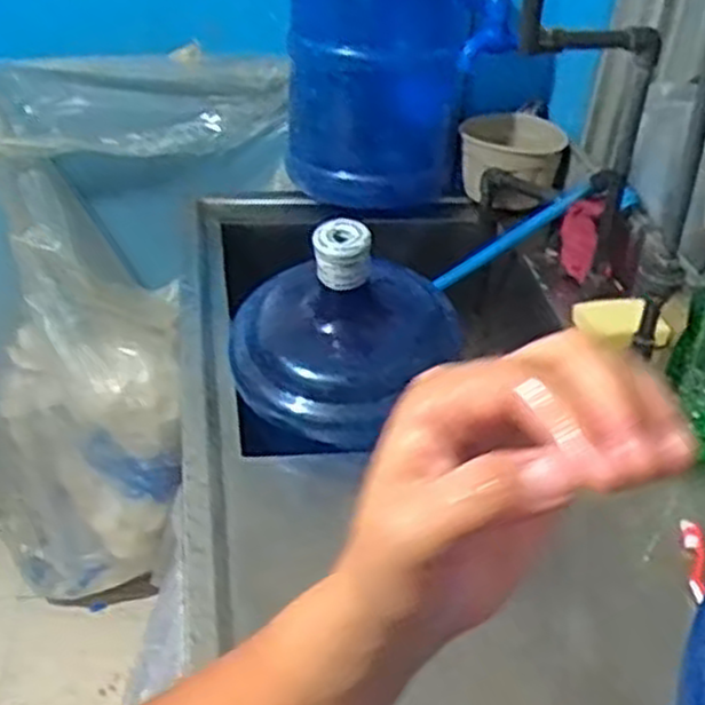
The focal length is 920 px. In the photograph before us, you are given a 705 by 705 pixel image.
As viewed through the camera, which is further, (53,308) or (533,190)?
(53,308)

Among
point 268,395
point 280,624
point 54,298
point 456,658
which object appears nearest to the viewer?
point 280,624

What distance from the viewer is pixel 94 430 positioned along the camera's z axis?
157.4 centimetres

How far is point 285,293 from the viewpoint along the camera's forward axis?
3.366 feet

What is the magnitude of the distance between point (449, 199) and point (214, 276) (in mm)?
391

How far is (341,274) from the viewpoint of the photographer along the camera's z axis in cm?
92.9

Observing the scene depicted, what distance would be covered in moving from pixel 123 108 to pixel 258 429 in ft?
2.460

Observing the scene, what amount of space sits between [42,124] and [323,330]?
30.43 inches

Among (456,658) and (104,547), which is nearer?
(456,658)

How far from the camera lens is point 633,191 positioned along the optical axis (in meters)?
1.173

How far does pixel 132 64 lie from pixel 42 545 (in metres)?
0.899

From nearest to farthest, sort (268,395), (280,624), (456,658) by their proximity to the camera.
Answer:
(280,624)
(456,658)
(268,395)

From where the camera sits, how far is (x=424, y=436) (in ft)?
0.904

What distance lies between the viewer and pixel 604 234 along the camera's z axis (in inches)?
47.98

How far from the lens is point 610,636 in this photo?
0.802 meters

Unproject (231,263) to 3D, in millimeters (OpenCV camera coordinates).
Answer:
(-190, -140, 1451)

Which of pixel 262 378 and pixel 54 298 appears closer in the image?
pixel 262 378

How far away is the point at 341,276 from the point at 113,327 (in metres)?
0.718

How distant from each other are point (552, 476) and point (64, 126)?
1382 millimetres

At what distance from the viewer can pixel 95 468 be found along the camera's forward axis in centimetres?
159.6

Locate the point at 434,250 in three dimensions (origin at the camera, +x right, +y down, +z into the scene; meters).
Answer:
(0.126, -0.158, 1.411)

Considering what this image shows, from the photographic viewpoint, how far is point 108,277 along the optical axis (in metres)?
1.517

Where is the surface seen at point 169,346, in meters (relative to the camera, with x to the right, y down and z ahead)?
(-0.306, -0.011, 1.551)
